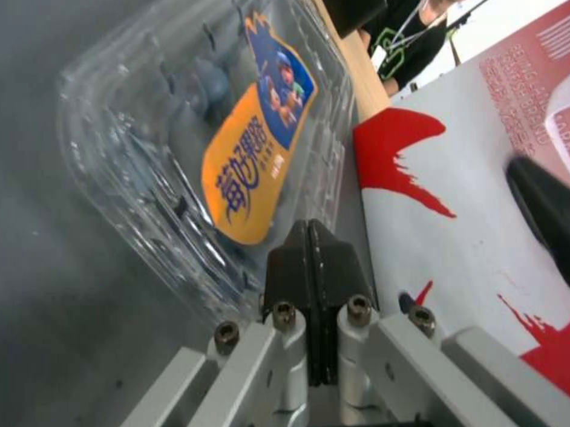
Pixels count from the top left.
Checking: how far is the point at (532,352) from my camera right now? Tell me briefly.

Looks like 7.9 in.

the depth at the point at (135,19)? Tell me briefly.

Somewhere near 5.2 in.

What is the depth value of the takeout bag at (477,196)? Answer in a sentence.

I'd estimate 9.7 in.

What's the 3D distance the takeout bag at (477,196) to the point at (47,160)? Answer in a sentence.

That's roughly 11.0 in.

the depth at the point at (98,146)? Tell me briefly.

Depth: 4.1 in.

